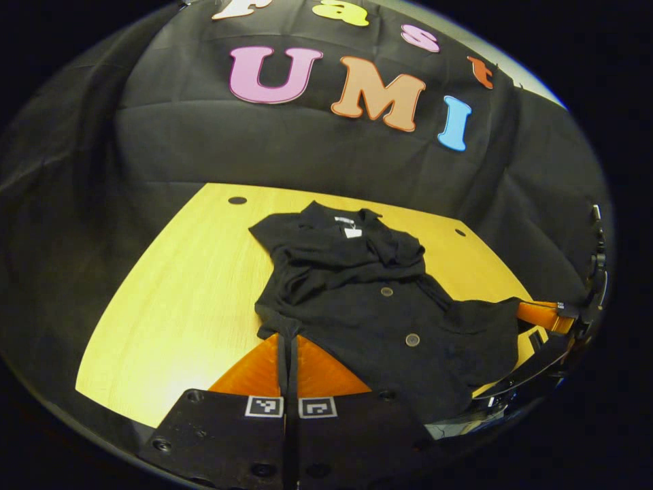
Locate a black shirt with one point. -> (372,306)
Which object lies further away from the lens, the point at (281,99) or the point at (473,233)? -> the point at (473,233)
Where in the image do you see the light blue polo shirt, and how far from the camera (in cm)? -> light blue polo shirt not visible
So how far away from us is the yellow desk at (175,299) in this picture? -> 24.9 centimetres
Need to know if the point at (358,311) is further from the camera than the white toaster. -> white toaster not found
